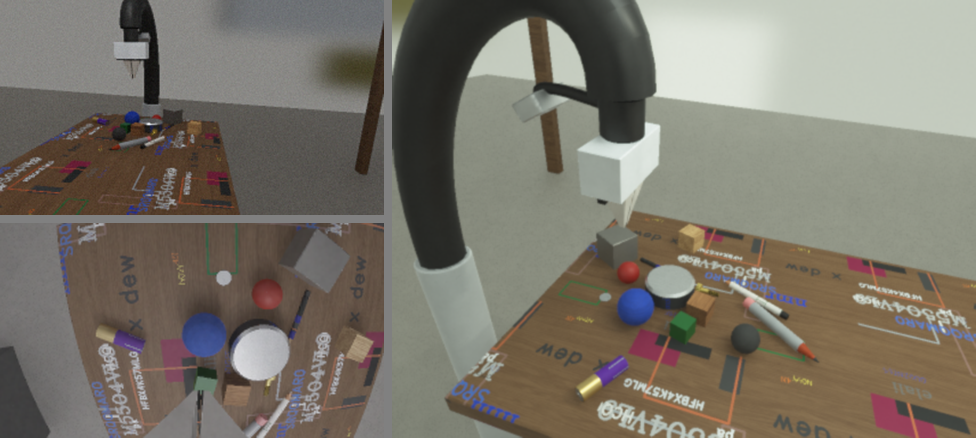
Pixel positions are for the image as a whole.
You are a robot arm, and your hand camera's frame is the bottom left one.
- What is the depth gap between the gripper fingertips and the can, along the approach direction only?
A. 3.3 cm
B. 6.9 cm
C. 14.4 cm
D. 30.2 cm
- C. 14.4 cm
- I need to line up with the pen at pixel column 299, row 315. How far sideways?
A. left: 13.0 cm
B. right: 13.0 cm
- B. right: 13.0 cm
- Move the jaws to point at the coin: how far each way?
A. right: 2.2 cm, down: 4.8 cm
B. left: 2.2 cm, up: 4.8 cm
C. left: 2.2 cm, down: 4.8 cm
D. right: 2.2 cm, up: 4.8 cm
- D. right: 2.2 cm, up: 4.8 cm
